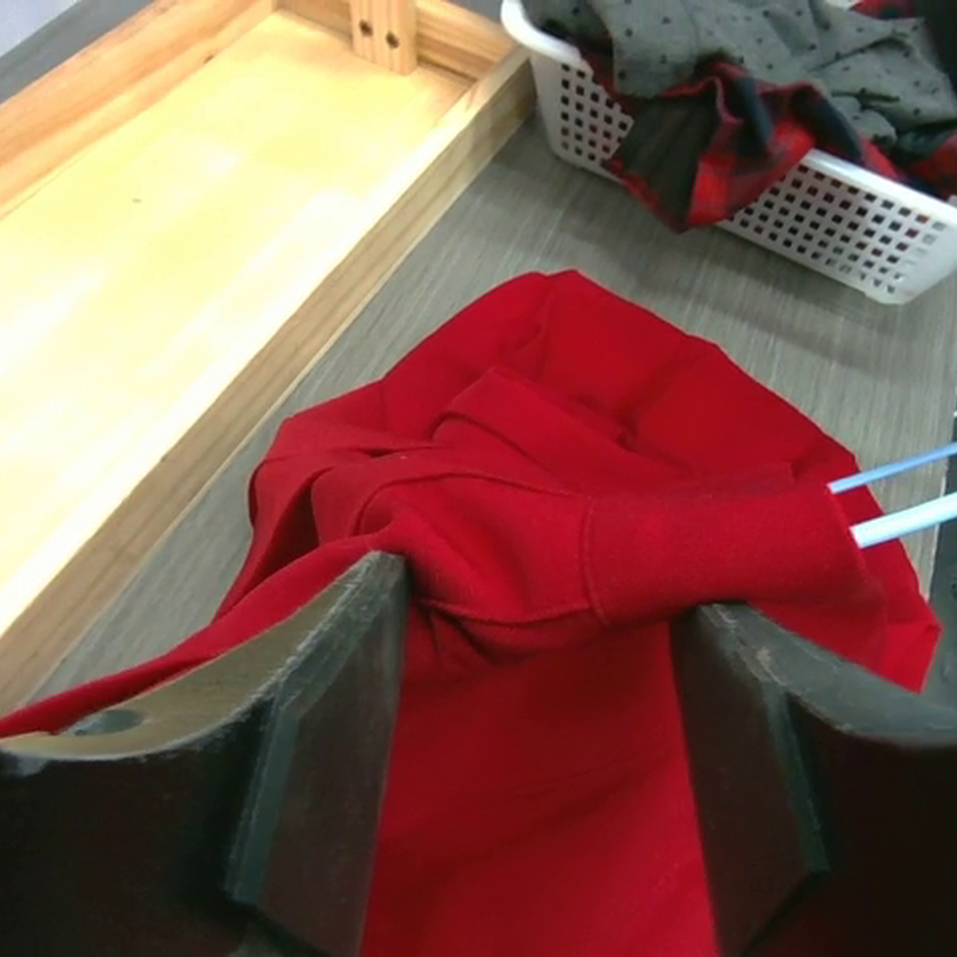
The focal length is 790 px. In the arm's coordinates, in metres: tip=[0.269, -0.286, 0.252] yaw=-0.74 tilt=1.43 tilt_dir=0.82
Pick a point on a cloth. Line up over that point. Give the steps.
Cloth: pixel (577, 473)
Going straight down, the gripper lands at: (536, 578)
Offset right in the image ~ 0.033 m
Offset up in the image ~ 0.141 m
Image right, in the arm's axes = (cos(yaw), sin(yaw)) = (cos(-0.74), sin(-0.74)) = (0.738, -0.674)
Image up, in the arm's axes = (-sin(yaw), cos(yaw)) = (0.674, 0.738)
Move = offset right * image right + offset up * image up = 0.033 * (0.738, -0.674) + 0.141 * (0.674, 0.738) = (0.119, 0.082) m
Target = tip + move = (0.269, -0.286) + (0.119, 0.082) = (0.388, -0.204) m
Length of the move = sqrt(0.119**2 + 0.082**2) = 0.145 m
Lined up before moving (within 0.02 m)? 0.145 >= 0.02, so no
